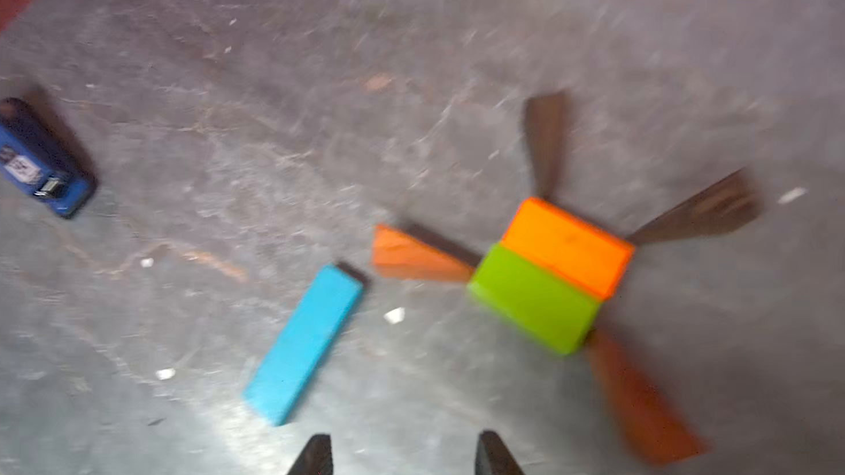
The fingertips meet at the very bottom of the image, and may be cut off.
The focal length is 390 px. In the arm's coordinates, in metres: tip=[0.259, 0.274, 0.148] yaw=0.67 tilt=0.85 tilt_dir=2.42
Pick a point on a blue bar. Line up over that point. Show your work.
Blue bar: at (304, 341)
Spot straight below the gripper: (448, 427)
Gap right in the image ≈ -0.084 m
Gap up in the image ≈ 0.044 m
Image right, in the arm's axes = (cos(yaw), sin(yaw)) = (cos(0.67), sin(0.67)) = (0.784, 0.621)
Image up, in the arm's axes = (-sin(yaw), cos(yaw)) = (-0.621, 0.784)
Move = gap right * image right + gap up * image up = -0.084 * (0.784, 0.621) + 0.044 * (-0.621, 0.784) = (-0.093, -0.018) m
New position = tip + move = (0.259, 0.274) + (-0.093, -0.018) = (0.166, 0.256) m
Length of the move = sqrt((-0.093)^2 + (-0.018)^2) = 0.095 m
Lined up before the move (within 0.02 m)? 0.095 >= 0.02, so no
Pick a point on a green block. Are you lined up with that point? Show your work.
Green block: at (514, 286)
Spot straight below the gripper: (448, 427)
Gap right in the image ≈ 0.040 m
Gap up in the image ≈ 0.067 m
Image right, in the arm's axes = (cos(yaw), sin(yaw)) = (cos(0.67), sin(0.67)) = (0.784, 0.621)
Image up, in the arm's axes = (-sin(yaw), cos(yaw)) = (-0.621, 0.784)
Move = gap right * image right + gap up * image up = 0.040 * (0.784, 0.621) + 0.067 * (-0.621, 0.784) = (-0.010, 0.077) m
New position = tip + move = (0.259, 0.274) + (-0.010, 0.077) = (0.249, 0.351) m
Length of the move = sqrt((-0.010)^2 + 0.077^2) = 0.078 m
Lined up (within 0.02 m)? 0.078 >= 0.02, so no
